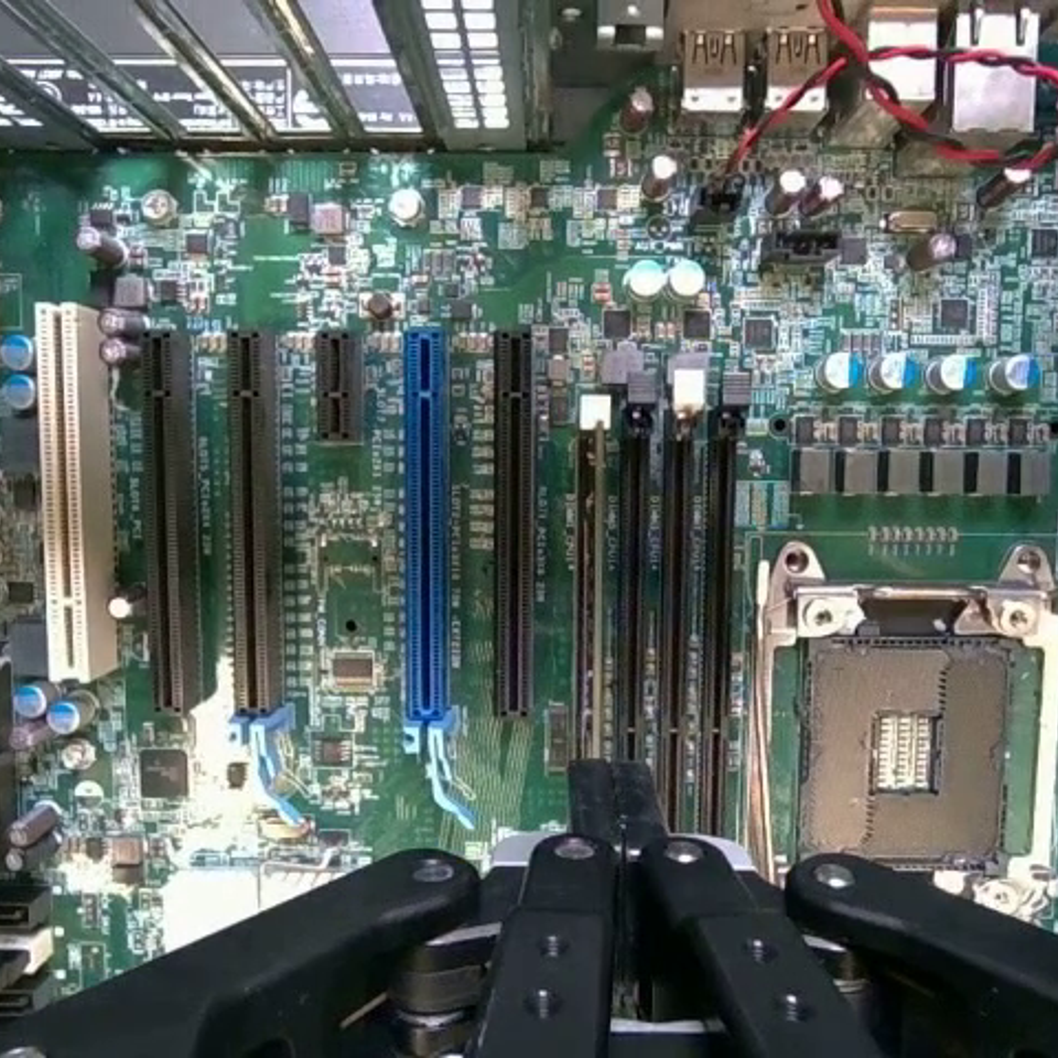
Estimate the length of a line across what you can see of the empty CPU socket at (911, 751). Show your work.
Real size ≈ 4.8 cm
Opposite edges: (805, 744), (1001, 757)
Apparent size = √((1001 − 805)² + (757 − 744)²) = 196 px
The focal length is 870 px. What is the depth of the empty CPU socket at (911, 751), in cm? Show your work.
Distance = focal length × real size / apparent size = 870 × 4.8 / 196 = 21.3 cm
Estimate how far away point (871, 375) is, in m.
0.202
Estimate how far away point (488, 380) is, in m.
0.204
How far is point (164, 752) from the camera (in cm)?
21.1
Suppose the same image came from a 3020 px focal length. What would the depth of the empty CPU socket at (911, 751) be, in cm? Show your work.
Distance = focal length × real size / apparent size = 3020 × 4.8 / 196 = 74.0 cm
